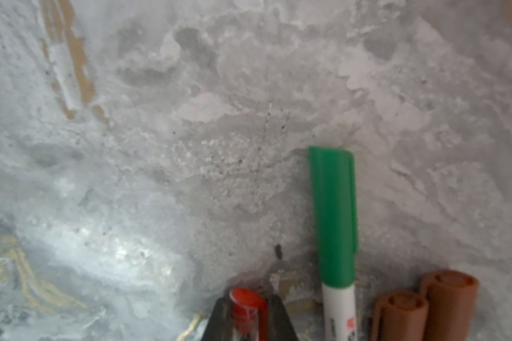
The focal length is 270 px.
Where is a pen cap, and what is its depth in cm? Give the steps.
Position in the image: (333, 177)
Endpoints: (315, 218), (356, 216)
Size in pixels = √((356 - 315)² + (218 - 216)²) = 41 px
Real size ≈ 1.2 cm
Depth = focal length · real size / size in pixels = 270 · 1.2 / 41 = 7.9 cm
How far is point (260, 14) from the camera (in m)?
0.081
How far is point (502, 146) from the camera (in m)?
0.085
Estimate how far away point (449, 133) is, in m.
0.085
